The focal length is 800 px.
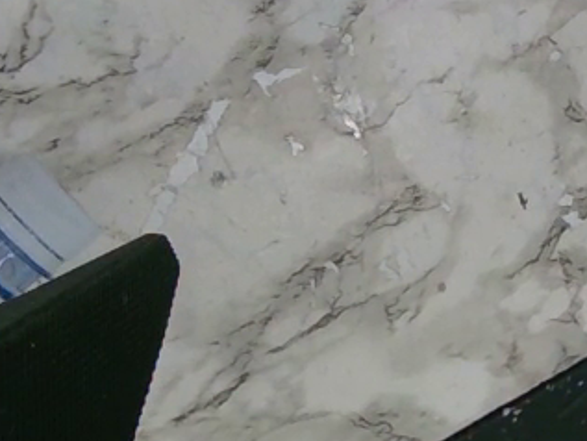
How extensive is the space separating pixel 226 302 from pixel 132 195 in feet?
0.174

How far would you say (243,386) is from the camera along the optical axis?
0.314m

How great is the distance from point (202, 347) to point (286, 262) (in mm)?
42

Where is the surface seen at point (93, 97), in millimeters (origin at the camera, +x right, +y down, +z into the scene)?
(-62, -40, 268)

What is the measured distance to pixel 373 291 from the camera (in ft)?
1.073

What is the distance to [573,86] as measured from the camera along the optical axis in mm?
343

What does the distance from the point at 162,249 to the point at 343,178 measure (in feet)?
0.529

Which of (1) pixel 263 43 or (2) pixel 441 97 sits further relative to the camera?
(2) pixel 441 97

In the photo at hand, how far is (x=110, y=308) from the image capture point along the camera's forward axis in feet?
0.422

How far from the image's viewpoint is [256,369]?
0.315m

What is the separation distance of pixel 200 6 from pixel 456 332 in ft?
0.575

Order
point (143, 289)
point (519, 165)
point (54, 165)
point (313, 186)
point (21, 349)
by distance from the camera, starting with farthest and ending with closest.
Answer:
1. point (519, 165)
2. point (313, 186)
3. point (54, 165)
4. point (143, 289)
5. point (21, 349)

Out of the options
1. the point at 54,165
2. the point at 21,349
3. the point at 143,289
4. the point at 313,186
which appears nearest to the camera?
the point at 21,349

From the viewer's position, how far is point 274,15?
11.16 inches

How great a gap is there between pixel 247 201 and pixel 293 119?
3.4 centimetres

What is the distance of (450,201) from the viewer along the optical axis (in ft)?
1.088

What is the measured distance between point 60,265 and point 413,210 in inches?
5.59

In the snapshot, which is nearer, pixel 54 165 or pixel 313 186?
pixel 54 165

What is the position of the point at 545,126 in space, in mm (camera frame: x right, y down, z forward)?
(112, -41, 343)

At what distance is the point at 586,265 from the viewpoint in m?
0.372

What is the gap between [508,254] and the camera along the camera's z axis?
0.351 m

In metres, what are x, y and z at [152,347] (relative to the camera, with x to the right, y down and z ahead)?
(-0.023, 0.022, 0.148)

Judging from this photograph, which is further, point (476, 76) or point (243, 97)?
point (476, 76)
